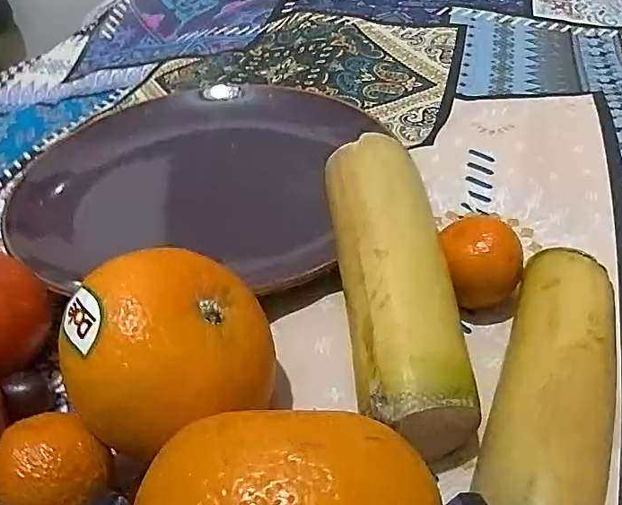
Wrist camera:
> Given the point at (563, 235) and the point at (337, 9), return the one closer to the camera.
point at (563, 235)
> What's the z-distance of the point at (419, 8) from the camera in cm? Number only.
43.5
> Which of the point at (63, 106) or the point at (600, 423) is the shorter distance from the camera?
point at (600, 423)
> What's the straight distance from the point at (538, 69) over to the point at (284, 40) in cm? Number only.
19.0
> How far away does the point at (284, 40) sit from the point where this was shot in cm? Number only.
41.8
